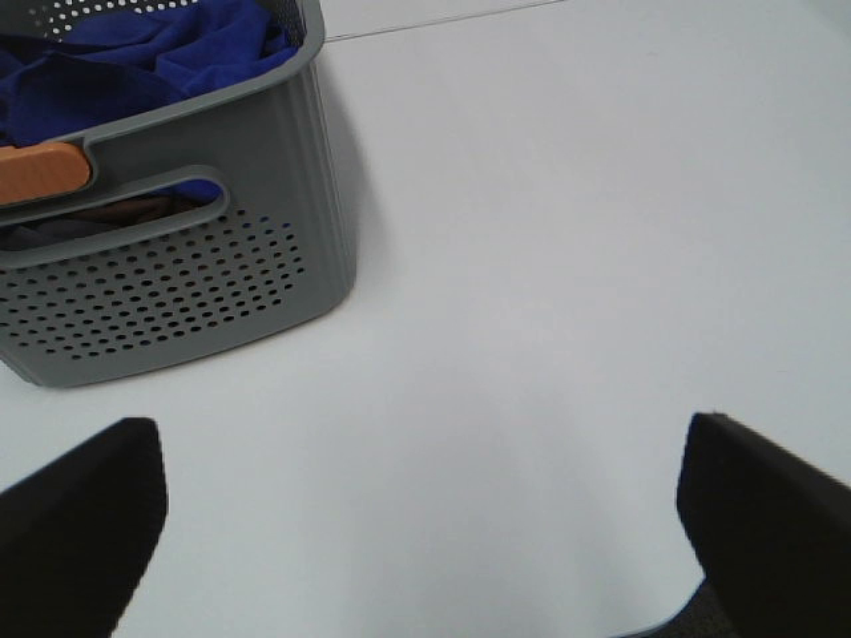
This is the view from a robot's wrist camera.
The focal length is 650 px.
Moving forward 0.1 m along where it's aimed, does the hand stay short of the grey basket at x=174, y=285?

yes

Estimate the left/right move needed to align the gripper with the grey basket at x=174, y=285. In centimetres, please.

13.8 cm to the left

